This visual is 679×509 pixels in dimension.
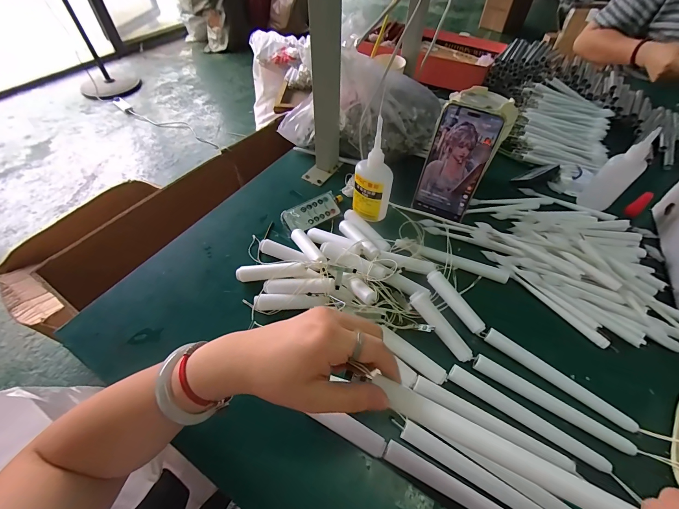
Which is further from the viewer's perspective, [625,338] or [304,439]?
[625,338]

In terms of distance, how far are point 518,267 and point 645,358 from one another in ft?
0.530

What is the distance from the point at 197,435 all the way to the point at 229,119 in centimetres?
221.3

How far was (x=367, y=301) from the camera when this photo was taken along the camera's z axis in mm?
357

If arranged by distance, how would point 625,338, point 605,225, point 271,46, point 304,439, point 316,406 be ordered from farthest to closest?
point 271,46 → point 605,225 → point 625,338 → point 304,439 → point 316,406

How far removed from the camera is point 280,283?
0.382 metres

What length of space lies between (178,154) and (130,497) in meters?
1.953

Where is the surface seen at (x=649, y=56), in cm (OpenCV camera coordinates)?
(78.4, -50.0, 78.6)

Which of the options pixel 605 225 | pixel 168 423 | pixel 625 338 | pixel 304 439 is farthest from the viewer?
pixel 605 225

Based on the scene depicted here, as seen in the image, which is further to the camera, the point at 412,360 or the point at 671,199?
the point at 671,199

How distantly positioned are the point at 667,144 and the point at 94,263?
1.221 metres

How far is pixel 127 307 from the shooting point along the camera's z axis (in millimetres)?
382

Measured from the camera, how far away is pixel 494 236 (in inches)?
17.64

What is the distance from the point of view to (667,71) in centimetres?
74.9

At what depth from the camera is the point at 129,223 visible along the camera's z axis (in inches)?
29.56

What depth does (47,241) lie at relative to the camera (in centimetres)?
100.7

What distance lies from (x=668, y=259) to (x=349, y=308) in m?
0.455

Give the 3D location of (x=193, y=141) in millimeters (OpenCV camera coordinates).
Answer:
(-942, -734, 2008)

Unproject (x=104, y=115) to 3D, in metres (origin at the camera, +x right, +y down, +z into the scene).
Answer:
(-1.680, -0.995, 2.217)

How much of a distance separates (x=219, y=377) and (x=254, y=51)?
5.315ft

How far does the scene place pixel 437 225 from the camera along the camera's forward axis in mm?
471

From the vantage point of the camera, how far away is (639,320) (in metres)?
0.370

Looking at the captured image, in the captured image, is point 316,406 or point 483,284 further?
point 483,284
